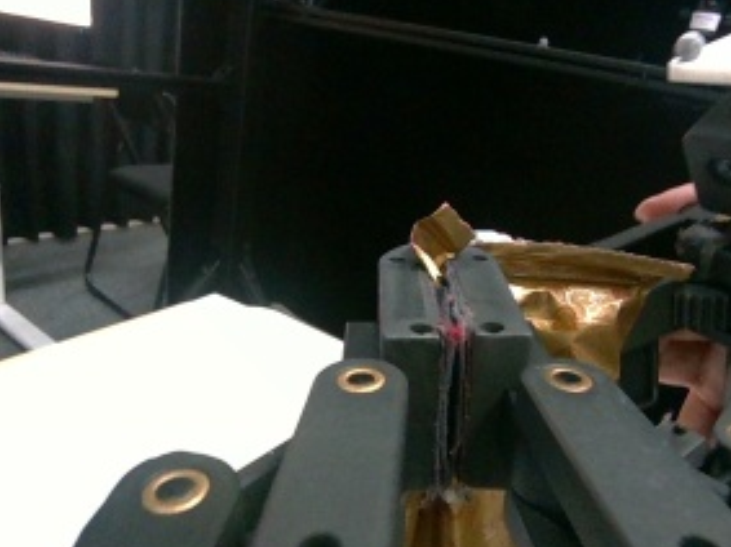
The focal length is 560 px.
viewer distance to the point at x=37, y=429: 412 millimetres
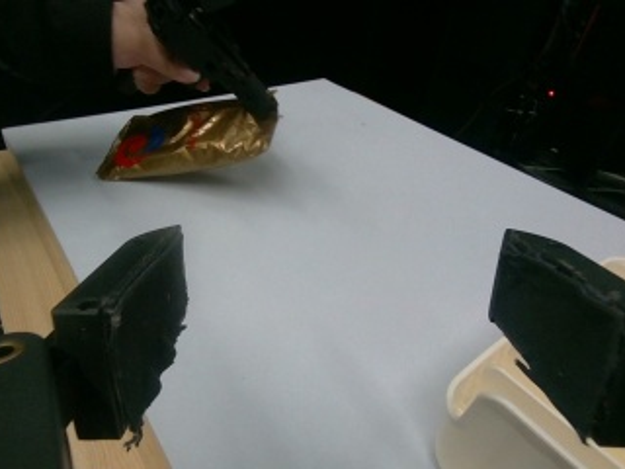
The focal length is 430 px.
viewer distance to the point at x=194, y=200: 412 millimetres
